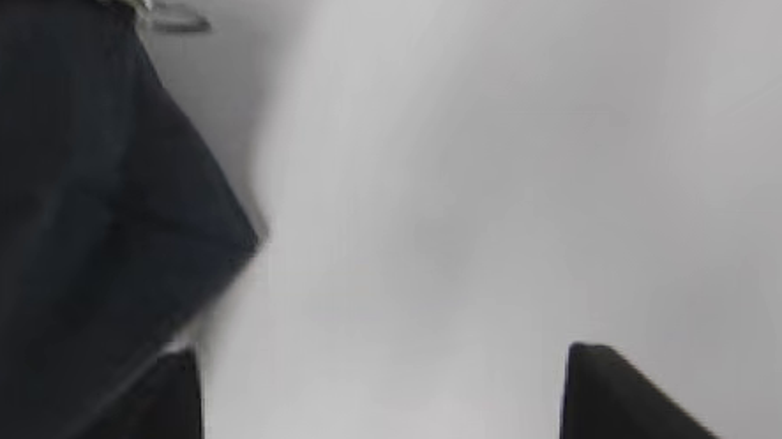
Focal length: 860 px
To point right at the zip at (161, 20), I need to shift 8.3 centimetres left and 0.4 centimetres up.
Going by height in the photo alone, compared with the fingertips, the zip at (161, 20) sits higher.
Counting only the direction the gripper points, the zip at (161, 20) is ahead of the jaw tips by 25.7 centimetres.
